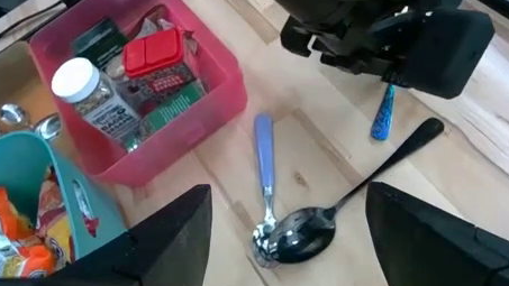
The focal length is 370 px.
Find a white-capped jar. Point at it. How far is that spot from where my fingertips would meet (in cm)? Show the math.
Where the fingertips would meet: at (297, 204), depth ≈ 10.9 cm
White-capped jar: at (82, 88), depth ≈ 34.9 cm
Forward = object depth - fingertip depth = 34.9 - 10.9 = 24.0 cm
Right of the fingertips ≈ -18.2 cm
Down from the fingertips ≈ -7.0 cm
Distance = sqrt(forward^2 + right^2 + down^2) = sqrt(24.0^2 + (-18.2)^2 + (-7.0)^2) = 30.9 cm
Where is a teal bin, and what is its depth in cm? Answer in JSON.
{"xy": [8, 165], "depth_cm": 34.7}
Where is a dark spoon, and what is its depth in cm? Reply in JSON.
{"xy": [302, 233], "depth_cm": 32.4}
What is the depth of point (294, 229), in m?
0.33
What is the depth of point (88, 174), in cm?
35.3
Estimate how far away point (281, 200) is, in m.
0.36
